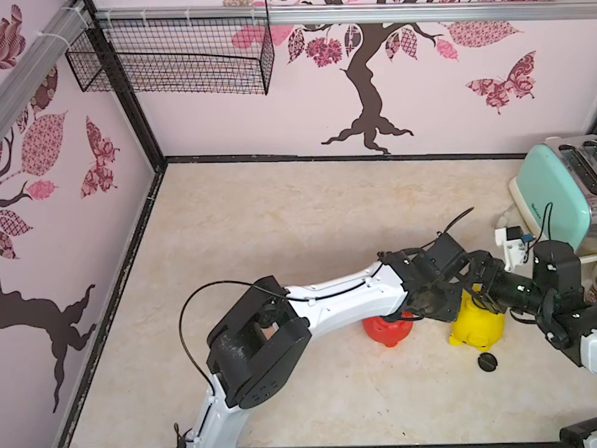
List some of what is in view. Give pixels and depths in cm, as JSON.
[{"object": "black wire basket", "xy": [163, 46], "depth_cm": 96.8}]
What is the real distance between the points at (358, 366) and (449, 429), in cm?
19.8
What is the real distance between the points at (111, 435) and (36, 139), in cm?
54.4
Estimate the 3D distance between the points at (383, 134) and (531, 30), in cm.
43.8
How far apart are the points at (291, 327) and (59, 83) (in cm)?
71.8
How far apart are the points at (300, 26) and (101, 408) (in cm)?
85.6
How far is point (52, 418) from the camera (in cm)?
84.0
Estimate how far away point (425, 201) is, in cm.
114.9
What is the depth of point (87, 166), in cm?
96.7
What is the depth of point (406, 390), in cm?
84.8
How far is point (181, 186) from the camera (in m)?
1.19
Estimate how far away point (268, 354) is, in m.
0.48
